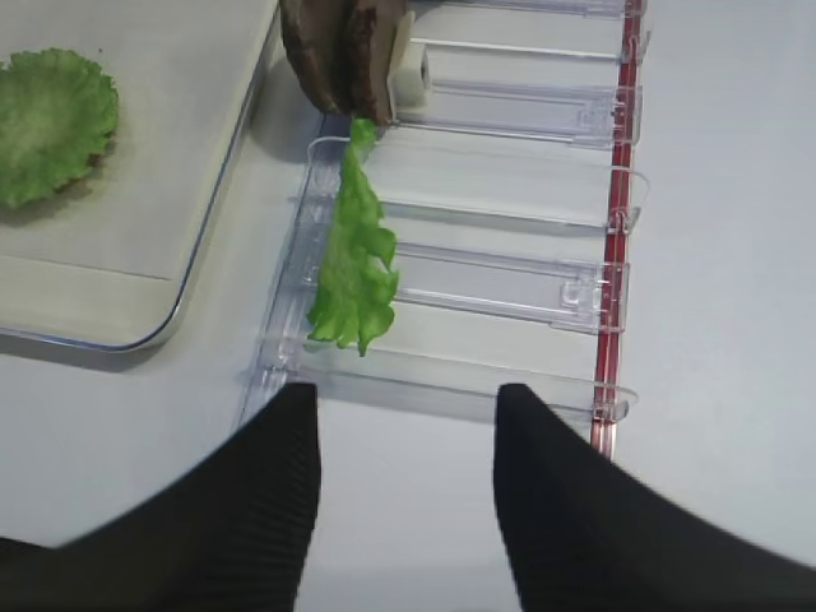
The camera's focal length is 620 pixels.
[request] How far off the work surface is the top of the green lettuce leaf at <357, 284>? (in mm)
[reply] Approximately 105 millimeters.
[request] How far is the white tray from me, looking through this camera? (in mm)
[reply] Approximately 361 millimeters.
